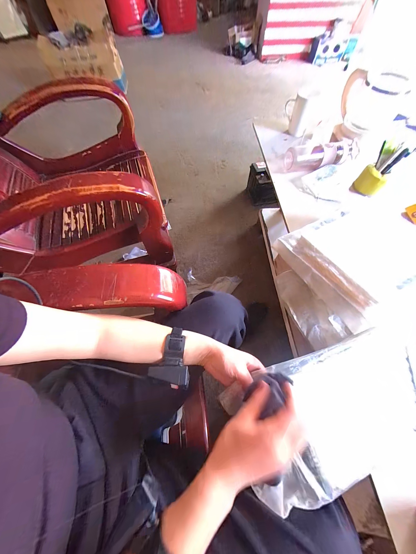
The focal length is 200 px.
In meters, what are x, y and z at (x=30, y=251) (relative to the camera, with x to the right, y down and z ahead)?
(-0.628, -0.090, 0.696)

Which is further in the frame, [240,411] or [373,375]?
[373,375]

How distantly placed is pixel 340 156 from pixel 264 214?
0.453 meters

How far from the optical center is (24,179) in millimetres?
909

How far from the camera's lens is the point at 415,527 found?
0.315m

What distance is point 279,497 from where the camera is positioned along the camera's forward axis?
27.6 cm

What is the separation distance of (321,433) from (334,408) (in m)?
0.049

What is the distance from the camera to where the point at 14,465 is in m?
0.189

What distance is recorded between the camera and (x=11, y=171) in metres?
0.870

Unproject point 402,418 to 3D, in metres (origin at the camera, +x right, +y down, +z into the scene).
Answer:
(0.354, 0.256, 0.356)

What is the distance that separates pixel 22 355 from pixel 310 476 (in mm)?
437

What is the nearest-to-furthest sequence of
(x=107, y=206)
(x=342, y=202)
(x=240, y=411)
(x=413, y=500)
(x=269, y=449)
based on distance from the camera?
1. (x=269, y=449)
2. (x=240, y=411)
3. (x=413, y=500)
4. (x=342, y=202)
5. (x=107, y=206)

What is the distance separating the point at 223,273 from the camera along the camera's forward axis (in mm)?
1059

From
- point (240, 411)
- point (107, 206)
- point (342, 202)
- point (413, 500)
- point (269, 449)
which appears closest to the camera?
point (269, 449)

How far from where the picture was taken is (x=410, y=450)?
1.124ft

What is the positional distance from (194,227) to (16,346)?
42.85 inches

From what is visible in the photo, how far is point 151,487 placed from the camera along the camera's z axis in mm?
255

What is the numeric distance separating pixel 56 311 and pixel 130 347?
0.439 feet

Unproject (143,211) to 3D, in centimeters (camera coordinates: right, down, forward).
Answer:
(-24.9, -25.0, 75.3)

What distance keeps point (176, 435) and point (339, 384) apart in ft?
1.233

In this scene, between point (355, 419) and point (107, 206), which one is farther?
point (107, 206)

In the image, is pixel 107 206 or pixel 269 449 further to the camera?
pixel 107 206

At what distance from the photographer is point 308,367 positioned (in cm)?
34.8
